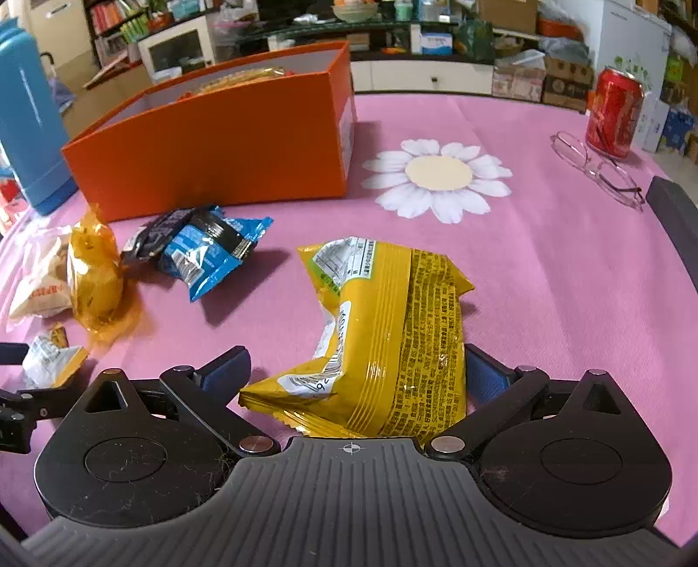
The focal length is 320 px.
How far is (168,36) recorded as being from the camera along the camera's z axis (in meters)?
1.169

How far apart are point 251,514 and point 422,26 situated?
1.616 m

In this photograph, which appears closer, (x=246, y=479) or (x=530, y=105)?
(x=246, y=479)

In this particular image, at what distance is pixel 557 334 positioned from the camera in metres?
0.153

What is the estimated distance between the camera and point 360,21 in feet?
3.835

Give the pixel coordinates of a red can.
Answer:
[615, 114]

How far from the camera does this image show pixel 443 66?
1.201 m

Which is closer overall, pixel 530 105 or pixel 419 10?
pixel 530 105

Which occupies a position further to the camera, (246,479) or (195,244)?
(195,244)

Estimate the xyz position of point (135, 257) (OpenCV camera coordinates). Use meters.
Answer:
(-0.164, -0.012, 0.201)

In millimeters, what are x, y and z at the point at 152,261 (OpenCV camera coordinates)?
(-161, -9, 221)

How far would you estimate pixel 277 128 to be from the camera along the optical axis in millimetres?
206

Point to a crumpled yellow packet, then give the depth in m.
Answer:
[392, 332], 0.117 m

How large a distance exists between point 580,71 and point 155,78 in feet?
7.109

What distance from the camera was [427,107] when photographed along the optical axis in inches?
15.22

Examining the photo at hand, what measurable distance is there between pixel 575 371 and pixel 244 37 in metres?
1.799

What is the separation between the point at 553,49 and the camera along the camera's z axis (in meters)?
1.022

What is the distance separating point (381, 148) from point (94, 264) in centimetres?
27.2

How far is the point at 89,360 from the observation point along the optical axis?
0.530ft
